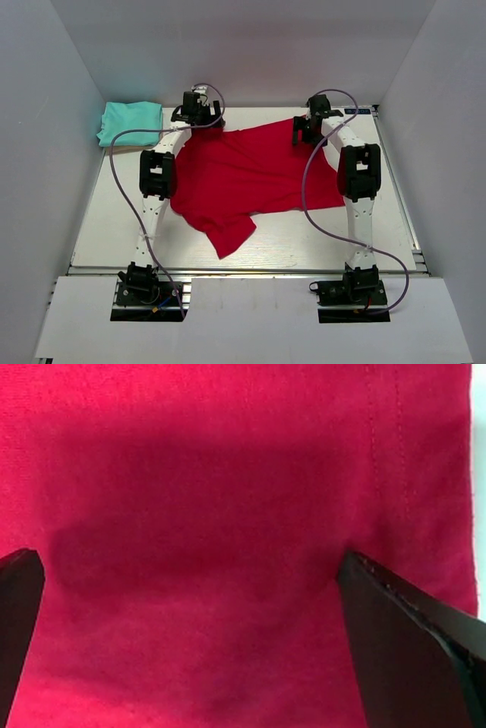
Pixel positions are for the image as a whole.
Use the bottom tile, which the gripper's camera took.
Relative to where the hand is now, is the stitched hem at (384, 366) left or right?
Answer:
Right.
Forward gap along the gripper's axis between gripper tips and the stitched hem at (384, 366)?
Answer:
25 millimetres.
